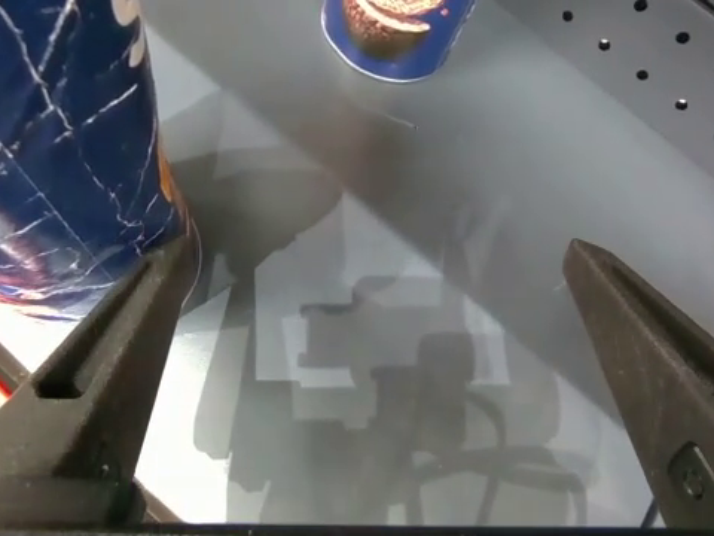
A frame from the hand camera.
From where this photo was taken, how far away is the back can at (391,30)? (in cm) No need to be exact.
I'd say 22cm.
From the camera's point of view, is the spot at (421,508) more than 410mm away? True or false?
false
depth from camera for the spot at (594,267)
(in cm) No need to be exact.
I'd say 11cm.
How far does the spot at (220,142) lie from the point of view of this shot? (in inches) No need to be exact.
It's roughly 9in from the lens.
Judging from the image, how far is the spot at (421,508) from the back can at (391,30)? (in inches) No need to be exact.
Roughly 8in in a straight line.
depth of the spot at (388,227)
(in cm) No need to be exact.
Approximately 22cm.
